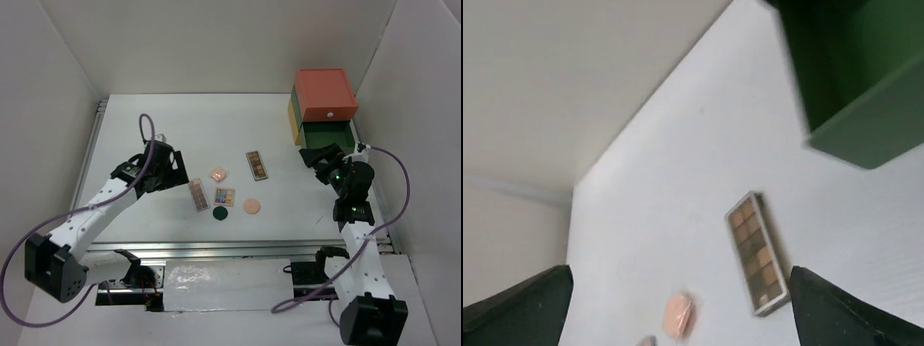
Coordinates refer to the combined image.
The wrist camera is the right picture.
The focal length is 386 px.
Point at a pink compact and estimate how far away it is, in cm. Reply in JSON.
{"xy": [678, 314], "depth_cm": 49.3}
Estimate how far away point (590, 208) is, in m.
0.92
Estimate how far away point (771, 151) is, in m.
0.43
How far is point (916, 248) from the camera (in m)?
0.28
